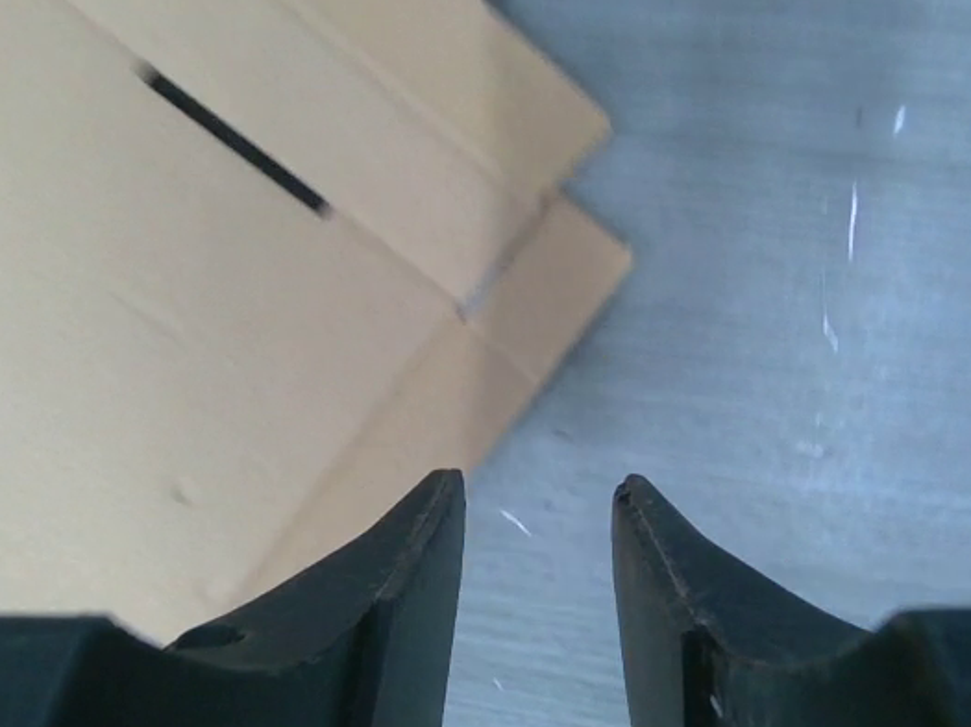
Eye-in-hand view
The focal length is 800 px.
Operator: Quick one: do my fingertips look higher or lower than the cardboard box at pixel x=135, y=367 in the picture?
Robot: lower
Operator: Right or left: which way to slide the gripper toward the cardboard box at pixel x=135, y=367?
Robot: left
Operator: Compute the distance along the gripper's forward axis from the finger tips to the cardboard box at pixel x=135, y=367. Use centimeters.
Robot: 6.1 centimeters
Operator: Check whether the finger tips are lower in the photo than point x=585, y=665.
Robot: no
